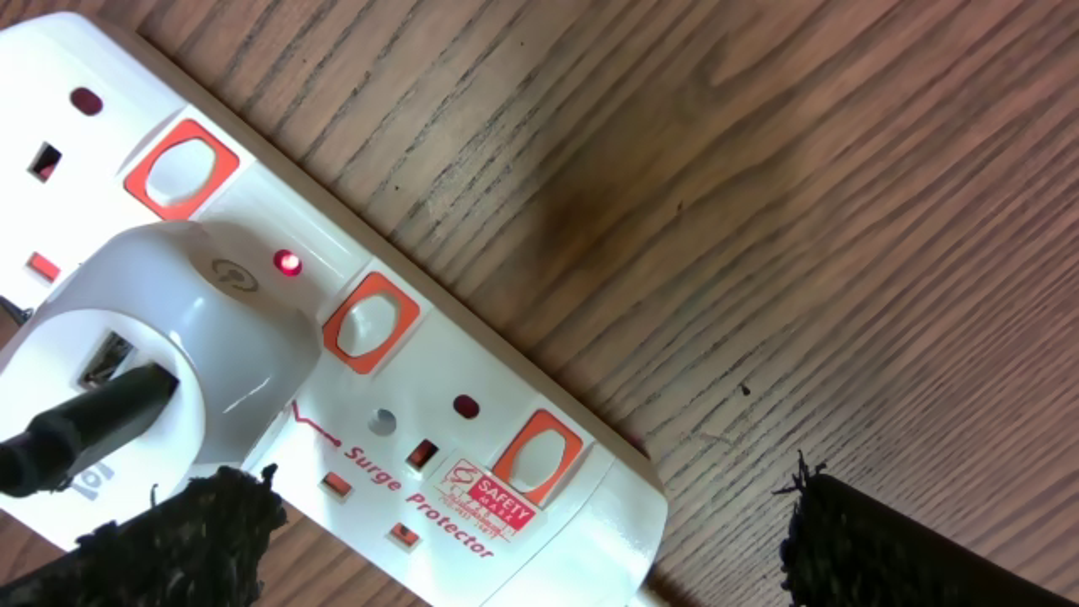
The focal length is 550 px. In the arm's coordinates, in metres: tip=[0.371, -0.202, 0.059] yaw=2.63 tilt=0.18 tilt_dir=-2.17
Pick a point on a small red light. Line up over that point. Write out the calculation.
Small red light: pixel (287, 260)
Going straight down, the gripper lands at: (532, 390)
Offset right in the picture ≈ -0.059 m
Offset up in the picture ≈ 0.035 m
Picture right, in the arm's axes = (cos(yaw), sin(yaw)) = (cos(2.63), sin(2.63)) = (-0.872, 0.490)
Picture up, in the arm's axes = (-sin(yaw), cos(yaw)) = (-0.490, -0.872)
Move = offset right × picture right + offset up × picture up = -0.059 × (-0.872, 0.490) + 0.035 × (-0.490, -0.872) = (0.034, -0.059) m
Target = tip + move = (0.371, -0.202) + (0.034, -0.059) = (0.405, -0.261) m
Distance to move = √(0.034² + (-0.059)²) = 0.068 m
Already lined up (within 0.02 m)? 0.068 ≥ 0.02, so no
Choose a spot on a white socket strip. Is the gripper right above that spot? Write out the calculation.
White socket strip: pixel (450, 464)
Going straight down, the gripper lands at: (532, 390)
Offset right in the picture ≈ -0.021 m
Offset up in the picture ≈ -0.018 m
Picture right, in the arm's axes = (cos(yaw), sin(yaw)) = (cos(2.63), sin(2.63)) = (-0.872, 0.490)
Picture up, in the arm's axes = (-sin(yaw), cos(yaw)) = (-0.490, -0.872)
Move = offset right × picture right + offset up × picture up = -0.021 × (-0.872, 0.490) + (-0.018) × (-0.490, -0.872) = (0.027, 0.005) m
Target = tip + move = (0.371, -0.202) + (0.027, 0.005) = (0.398, -0.197) m
Distance to move = √(0.027² + 0.005²) = 0.027 m
Lined up (within 0.02 m)? 0.027 ≥ 0.02, so no
